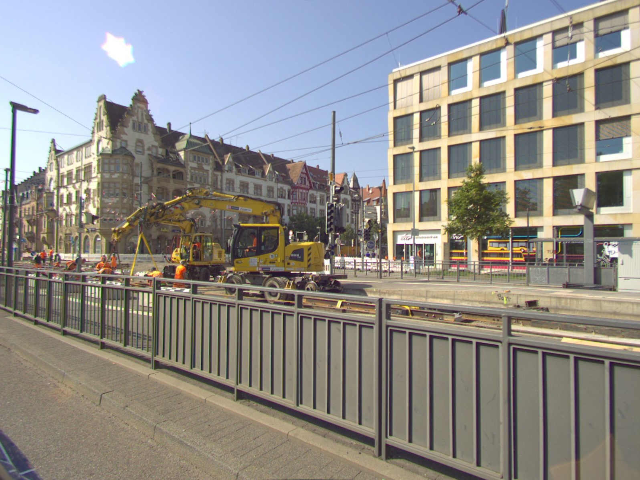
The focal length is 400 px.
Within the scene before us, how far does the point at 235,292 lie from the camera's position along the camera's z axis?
1652 cm

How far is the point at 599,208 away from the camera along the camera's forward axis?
96.3 ft

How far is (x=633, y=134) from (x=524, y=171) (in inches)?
278

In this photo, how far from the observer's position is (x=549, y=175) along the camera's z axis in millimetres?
31117

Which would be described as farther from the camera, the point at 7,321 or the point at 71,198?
the point at 71,198

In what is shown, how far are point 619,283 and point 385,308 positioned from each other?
9056mm

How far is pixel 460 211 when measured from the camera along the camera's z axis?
89.8 feet

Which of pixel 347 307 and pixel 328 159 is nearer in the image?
pixel 347 307

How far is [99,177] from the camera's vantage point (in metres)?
57.5

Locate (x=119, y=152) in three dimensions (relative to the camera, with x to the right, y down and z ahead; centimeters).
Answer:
(-2943, -1245, 5778)

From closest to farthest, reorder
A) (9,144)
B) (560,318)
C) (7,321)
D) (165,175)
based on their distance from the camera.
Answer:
(7,321) < (9,144) < (560,318) < (165,175)

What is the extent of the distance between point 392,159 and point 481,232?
47.9ft

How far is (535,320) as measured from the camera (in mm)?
10392

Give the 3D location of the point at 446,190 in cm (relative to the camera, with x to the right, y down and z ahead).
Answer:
(1138, -436, 3632)

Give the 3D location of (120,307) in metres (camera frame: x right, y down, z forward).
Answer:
(-4.95, 1.64, 9.78)

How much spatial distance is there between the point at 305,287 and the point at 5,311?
9.13m

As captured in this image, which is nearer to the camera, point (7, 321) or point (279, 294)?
point (7, 321)

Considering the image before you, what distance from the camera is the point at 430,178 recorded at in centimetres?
3772

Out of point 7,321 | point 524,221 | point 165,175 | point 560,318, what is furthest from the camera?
point 165,175

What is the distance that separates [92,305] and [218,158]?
67.1 meters

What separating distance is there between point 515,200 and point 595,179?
5.51 m

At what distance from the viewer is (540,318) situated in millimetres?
10598

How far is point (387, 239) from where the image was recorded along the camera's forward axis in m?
47.4
